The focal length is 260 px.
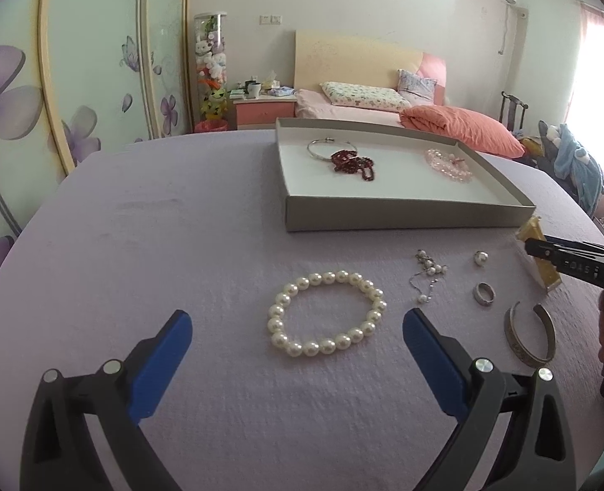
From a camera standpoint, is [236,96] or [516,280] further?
[236,96]

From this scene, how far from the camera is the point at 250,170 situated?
287mm

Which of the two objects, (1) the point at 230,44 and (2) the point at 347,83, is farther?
(2) the point at 347,83

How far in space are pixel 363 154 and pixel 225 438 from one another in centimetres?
34.6

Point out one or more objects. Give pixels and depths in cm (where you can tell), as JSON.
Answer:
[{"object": "round pearl bracelet", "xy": [327, 314]}, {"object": "single pearl pendant", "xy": [481, 257], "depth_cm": 19.7}, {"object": "thin silver bangle", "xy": [331, 149]}, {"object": "silver ring", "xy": [484, 294]}, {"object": "open silver cuff", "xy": [529, 337]}]

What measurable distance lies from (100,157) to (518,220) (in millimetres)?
640

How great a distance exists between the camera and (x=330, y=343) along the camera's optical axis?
0.141 meters

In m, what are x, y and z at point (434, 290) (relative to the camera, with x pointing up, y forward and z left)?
(-0.035, 0.178, -0.103)

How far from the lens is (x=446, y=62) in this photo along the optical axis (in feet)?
5.924

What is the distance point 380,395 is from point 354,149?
314 millimetres

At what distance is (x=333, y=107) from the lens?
157.7cm

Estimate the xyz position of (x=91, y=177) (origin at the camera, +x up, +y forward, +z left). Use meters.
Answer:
(0.100, 0.276, 0.312)

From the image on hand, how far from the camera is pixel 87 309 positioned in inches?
5.47

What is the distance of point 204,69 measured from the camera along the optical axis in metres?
1.514

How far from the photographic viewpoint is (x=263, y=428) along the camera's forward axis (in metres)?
0.107

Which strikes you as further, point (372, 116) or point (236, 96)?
point (236, 96)

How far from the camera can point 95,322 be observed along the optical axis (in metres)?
0.133

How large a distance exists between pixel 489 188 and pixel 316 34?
205.3 centimetres
